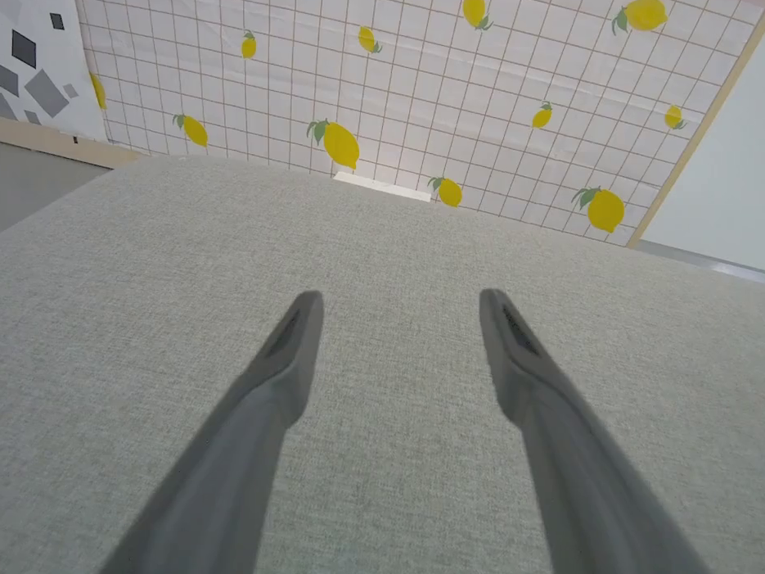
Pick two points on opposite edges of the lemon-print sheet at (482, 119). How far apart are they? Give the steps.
Real span ≈ 124.3 cm
Opposite edges: (105, 119), (703, 119)
Apparent span = 703 − 105 = 598 px
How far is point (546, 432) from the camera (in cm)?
6.8
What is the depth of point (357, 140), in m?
0.836
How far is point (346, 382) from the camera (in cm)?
19.2
